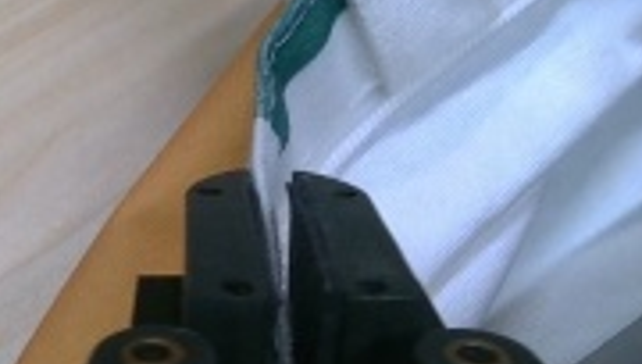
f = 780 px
The z-distance from the camera to the white cloth at (533, 80) is 0.144 m.
The distance from the point at (376, 30) to the white cloth at (533, 80) is 0.040 m.
The distance from the camera to the point at (533, 148) is 0.138 m.
Along the camera's viewing axis, the point at (390, 69) is 0.123 m out.
The camera depth at the point at (472, 162) is 0.134 m.
Measured from the camera, the point at (376, 30) is 0.117 m away.
From the viewpoint of this photo, the point at (94, 212) is 0.169 m away.
